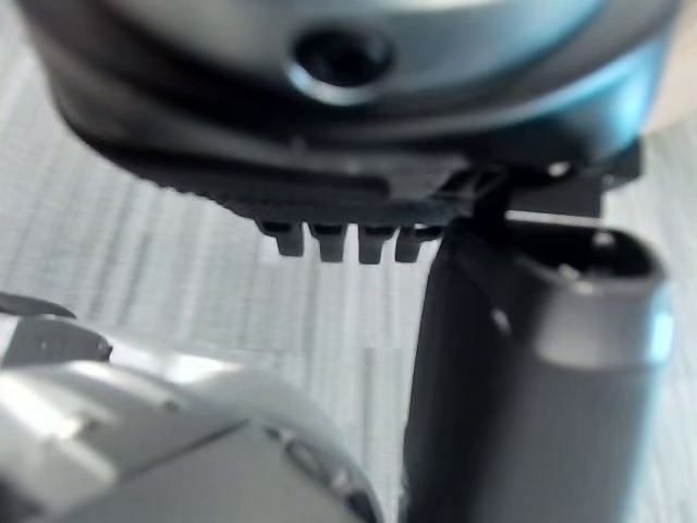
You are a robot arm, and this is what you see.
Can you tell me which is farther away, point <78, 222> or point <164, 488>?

Point <78, 222> sits farther back.

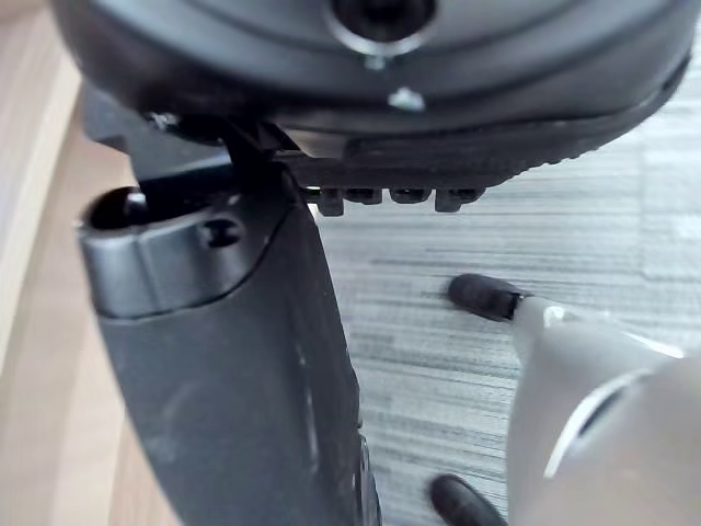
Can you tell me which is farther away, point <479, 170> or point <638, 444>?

Point <638, 444> sits farther back.

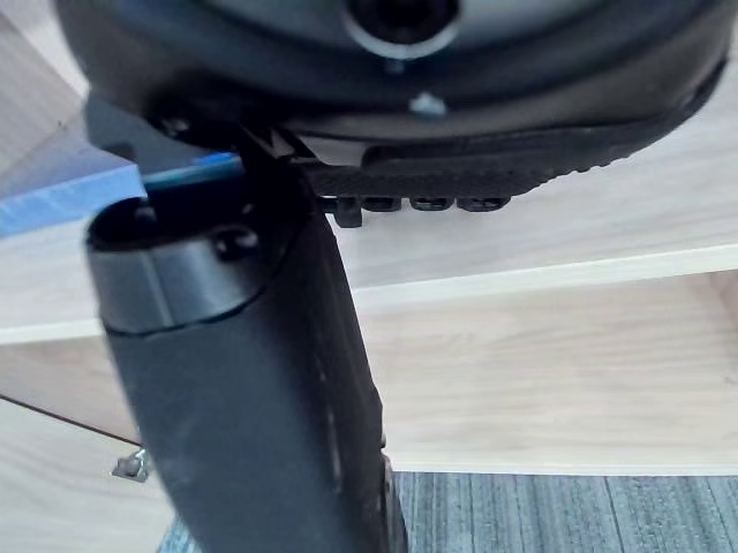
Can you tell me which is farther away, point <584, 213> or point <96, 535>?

Point <96, 535> sits farther back.

